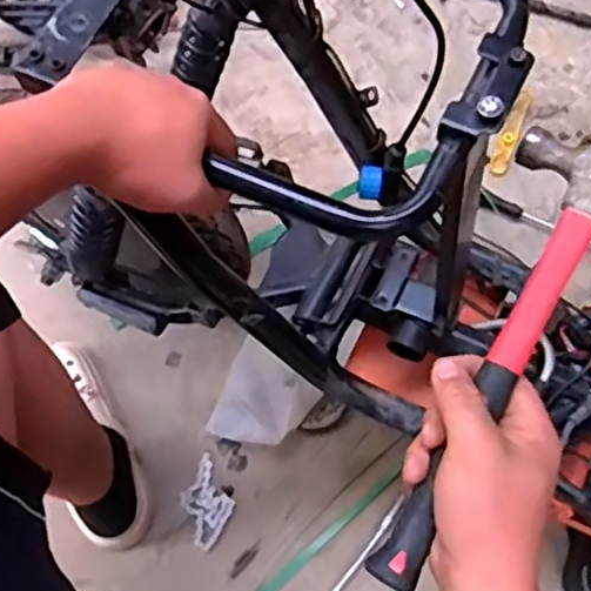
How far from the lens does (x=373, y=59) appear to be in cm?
131.1

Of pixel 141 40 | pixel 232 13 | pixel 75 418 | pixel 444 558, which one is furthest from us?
pixel 75 418

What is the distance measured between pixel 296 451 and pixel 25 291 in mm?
450

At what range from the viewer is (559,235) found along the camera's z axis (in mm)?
456

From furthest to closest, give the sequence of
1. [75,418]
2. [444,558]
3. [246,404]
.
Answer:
[246,404] > [75,418] > [444,558]

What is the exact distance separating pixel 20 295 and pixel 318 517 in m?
0.522

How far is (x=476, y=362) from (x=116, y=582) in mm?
703

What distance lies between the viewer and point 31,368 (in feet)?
2.346

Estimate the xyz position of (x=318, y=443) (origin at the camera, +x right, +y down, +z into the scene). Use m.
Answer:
(0.031, 0.201, 1.031)

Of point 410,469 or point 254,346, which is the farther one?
point 254,346

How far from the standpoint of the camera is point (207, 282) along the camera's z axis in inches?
24.38

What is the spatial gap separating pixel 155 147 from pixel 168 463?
2.252 ft

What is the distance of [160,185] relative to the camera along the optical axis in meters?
0.428

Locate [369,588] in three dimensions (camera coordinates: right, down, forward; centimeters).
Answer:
(9.3, 37.0, 96.0)

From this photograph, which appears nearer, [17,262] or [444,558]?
[444,558]

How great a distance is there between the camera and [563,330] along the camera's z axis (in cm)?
77.3

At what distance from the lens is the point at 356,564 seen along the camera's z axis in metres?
0.972

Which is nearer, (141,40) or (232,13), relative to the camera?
(141,40)

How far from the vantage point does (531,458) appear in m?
0.411

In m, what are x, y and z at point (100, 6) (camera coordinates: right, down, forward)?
(-0.124, -0.184, 0.487)

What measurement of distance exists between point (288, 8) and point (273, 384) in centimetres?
52.2

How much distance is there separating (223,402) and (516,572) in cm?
68.2

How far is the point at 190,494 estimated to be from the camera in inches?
39.84
